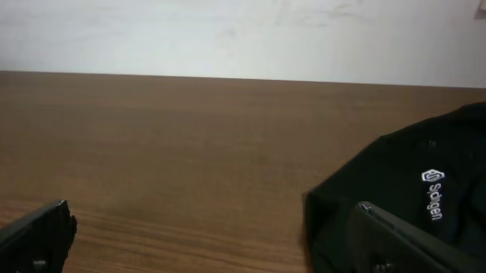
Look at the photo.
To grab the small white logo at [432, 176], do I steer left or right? right
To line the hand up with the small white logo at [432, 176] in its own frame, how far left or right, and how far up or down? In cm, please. right by 25.1, down by 14.1
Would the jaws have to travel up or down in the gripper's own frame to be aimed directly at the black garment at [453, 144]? down
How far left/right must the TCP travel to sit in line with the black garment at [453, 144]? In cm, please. right by 30.4
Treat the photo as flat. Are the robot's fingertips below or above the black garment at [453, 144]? below
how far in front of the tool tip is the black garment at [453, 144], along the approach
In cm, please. 24.9
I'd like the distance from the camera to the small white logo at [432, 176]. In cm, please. 33.7
